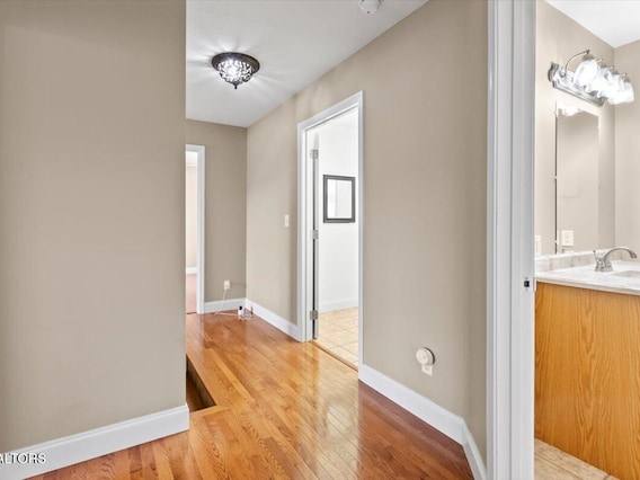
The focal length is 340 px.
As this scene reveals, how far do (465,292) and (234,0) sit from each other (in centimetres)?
208

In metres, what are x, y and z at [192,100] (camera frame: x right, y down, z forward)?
(-1.35, -1.46, 3.45)

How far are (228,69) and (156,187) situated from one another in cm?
136

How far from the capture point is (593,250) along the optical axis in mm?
2282

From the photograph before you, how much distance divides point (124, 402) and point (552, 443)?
226cm

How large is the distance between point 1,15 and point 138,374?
5.80 feet

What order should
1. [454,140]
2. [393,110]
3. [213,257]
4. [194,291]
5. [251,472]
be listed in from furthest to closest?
[194,291] → [213,257] → [393,110] → [454,140] → [251,472]

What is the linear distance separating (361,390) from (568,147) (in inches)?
82.6

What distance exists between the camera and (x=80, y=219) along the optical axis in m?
1.56

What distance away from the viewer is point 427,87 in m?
1.96

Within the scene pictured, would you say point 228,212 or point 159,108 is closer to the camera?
point 159,108

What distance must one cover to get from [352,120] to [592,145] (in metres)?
2.64

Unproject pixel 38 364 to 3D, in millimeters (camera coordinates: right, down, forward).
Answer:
(-1293, 572, 1478)

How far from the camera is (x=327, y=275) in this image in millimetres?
4526

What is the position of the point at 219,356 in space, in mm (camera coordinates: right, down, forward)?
(-875, 1005, 2851)

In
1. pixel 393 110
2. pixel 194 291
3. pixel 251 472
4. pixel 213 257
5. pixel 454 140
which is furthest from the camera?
pixel 194 291

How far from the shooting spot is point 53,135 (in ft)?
4.91

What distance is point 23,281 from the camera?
4.75ft

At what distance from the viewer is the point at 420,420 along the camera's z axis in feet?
6.48

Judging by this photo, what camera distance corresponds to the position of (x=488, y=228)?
142 centimetres

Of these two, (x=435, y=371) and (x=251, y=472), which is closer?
(x=251, y=472)

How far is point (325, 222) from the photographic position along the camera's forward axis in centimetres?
448

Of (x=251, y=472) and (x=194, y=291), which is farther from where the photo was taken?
(x=194, y=291)
